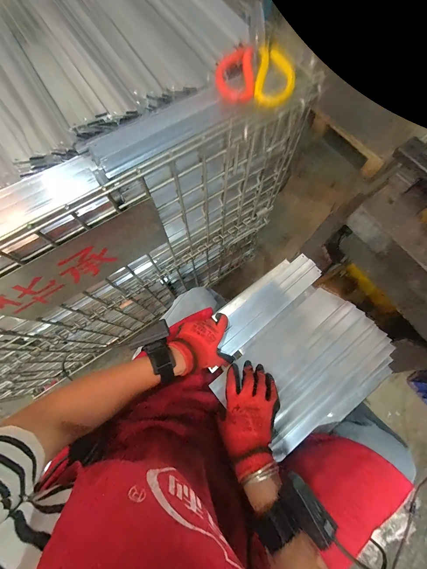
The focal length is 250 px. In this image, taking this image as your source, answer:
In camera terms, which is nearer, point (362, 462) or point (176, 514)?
point (176, 514)

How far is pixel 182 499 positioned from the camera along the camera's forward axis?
24.1 cm

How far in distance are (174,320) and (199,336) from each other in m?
0.126

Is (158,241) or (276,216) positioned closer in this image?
(158,241)

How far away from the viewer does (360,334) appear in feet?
1.633

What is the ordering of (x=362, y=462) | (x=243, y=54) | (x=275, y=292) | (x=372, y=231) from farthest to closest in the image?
1. (x=275, y=292)
2. (x=372, y=231)
3. (x=362, y=462)
4. (x=243, y=54)

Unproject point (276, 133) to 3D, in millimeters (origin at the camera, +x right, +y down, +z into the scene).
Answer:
(108, -259, 424)

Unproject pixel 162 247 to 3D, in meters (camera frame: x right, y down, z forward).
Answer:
(-0.109, -0.081, 0.536)

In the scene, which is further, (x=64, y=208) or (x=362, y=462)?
(x=362, y=462)

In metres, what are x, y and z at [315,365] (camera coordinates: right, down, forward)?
(0.197, 0.157, 0.479)

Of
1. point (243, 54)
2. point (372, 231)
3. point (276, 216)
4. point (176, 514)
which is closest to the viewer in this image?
point (176, 514)

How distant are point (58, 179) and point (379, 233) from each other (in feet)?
1.748

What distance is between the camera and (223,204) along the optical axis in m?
0.531

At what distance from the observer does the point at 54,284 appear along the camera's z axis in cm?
41.6

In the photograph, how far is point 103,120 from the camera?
361mm

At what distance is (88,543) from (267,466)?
0.827ft

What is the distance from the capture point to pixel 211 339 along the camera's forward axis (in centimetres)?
44.9

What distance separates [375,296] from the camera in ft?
3.216

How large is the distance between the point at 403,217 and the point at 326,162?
3.220ft

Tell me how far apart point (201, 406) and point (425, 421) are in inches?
41.91

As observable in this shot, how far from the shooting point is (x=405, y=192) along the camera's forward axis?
454 millimetres

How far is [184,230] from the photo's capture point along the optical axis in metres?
0.528

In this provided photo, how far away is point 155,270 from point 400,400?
3.623ft
